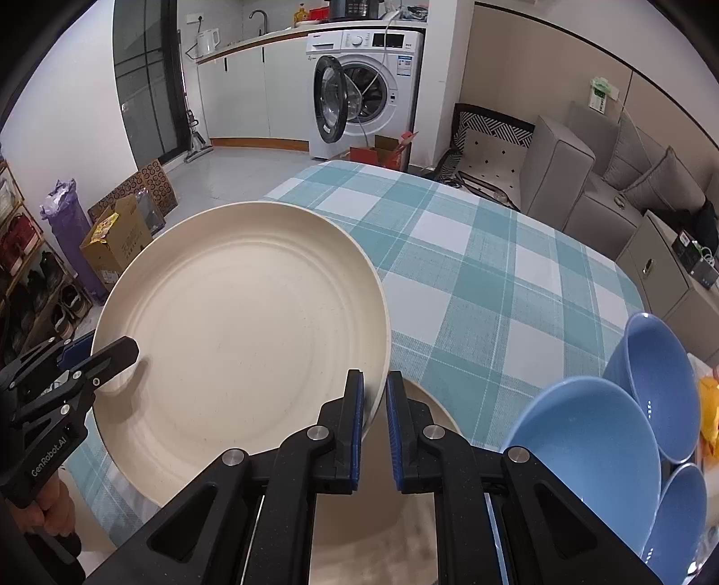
<question>The blue bowls seen at (585, 449) are less than 3 inches from camera, true?</question>
<answer>no</answer>
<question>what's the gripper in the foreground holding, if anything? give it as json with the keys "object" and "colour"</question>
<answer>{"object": "plate", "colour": "cream"}</answer>
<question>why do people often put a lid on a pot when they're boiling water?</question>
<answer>a lid traps the heat so the water boils faster.</answer>
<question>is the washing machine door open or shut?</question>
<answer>the washing machine door is open.</answer>
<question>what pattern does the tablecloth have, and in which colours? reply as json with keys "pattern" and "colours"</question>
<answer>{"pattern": "checked", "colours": ["teal", "white"]}</answer>
